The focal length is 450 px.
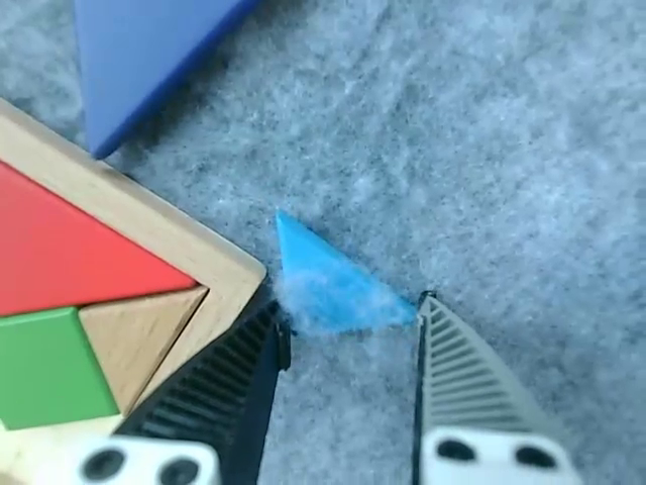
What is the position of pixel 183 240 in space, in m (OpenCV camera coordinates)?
(-0.034, 0.000, 0.112)

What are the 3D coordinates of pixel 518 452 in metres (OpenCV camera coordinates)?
(0.032, 0.034, 0.074)

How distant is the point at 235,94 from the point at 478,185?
63 mm

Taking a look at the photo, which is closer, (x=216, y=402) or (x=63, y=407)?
(x=216, y=402)

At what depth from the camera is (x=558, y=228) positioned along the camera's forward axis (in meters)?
0.114

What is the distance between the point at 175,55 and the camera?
0.096 metres

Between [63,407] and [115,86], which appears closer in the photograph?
[115,86]

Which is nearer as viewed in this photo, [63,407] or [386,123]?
[386,123]

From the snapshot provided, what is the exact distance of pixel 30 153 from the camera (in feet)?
0.348

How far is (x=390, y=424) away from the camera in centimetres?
13.8

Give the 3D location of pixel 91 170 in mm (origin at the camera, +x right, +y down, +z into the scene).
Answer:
(-55, -17, 110)

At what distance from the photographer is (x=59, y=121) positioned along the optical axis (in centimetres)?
11.2

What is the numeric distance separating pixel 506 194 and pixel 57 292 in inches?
4.55

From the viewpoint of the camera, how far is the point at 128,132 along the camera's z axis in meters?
0.104

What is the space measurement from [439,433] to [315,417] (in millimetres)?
66

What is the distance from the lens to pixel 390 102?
0.349 feet

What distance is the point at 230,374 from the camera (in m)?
0.097

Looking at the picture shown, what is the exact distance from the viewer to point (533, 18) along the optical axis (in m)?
0.099

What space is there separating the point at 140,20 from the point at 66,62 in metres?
0.026

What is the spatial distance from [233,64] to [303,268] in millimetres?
51
